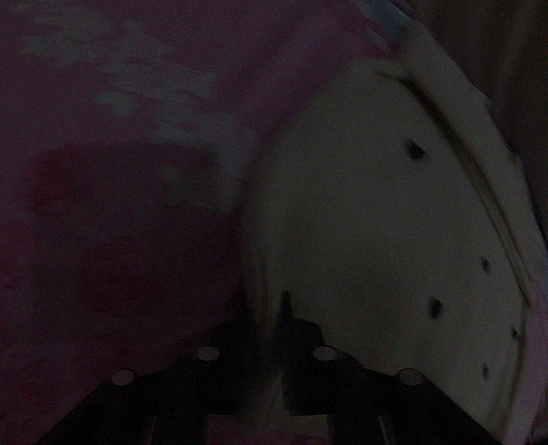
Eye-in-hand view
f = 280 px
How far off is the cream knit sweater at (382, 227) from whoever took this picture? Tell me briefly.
It's roughly 16.7 centimeters from the lens.
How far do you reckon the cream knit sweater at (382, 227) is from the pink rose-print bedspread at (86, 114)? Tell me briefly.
Around 19.2 centimeters.
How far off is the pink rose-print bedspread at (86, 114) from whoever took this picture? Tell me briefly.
It's roughly 12.8 centimeters from the lens.
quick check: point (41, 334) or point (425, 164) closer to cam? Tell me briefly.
Looks like point (41, 334).
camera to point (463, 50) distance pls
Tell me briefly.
That's 38.5 centimeters.
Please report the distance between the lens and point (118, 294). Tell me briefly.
Roughly 11.7 centimeters from the viewpoint.
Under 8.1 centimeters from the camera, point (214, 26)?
Nope
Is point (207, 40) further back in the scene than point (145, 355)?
Yep
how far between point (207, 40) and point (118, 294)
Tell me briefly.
They're about 18.2 centimeters apart.
